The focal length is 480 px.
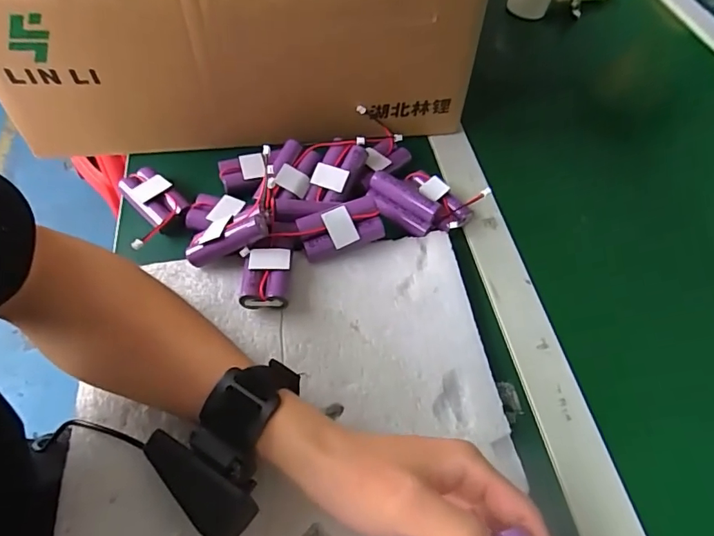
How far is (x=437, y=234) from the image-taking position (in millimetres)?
402

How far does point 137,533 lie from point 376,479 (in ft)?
0.509

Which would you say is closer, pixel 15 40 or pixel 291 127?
pixel 15 40

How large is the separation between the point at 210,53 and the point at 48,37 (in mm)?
113

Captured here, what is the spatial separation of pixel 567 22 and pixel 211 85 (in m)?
0.549

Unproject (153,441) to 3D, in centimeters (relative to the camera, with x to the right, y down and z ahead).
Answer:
(-11.8, 10.0, 27.5)

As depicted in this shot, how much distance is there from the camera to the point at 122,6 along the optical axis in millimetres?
335

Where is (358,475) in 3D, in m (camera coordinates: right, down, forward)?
(0.001, 0.097, 0.221)

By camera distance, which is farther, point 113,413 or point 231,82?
point 231,82

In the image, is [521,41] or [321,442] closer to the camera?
[321,442]

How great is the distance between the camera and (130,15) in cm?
34.1

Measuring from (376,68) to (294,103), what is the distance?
3.13 inches

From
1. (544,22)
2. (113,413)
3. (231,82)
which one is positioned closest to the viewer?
(113,413)

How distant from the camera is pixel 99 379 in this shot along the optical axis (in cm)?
29.8

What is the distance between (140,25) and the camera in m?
0.349

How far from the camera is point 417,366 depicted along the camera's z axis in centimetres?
34.1

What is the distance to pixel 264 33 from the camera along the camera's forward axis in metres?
0.365

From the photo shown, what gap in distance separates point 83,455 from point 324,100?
332 millimetres

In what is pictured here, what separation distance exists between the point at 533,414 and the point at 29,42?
454 millimetres

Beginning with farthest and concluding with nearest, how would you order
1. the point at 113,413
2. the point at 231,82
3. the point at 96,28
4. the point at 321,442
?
the point at 231,82, the point at 96,28, the point at 113,413, the point at 321,442

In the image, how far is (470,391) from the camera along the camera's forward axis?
0.332m

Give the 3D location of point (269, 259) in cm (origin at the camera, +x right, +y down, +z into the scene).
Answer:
(-6.7, -0.7, 36.0)

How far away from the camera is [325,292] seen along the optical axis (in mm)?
369
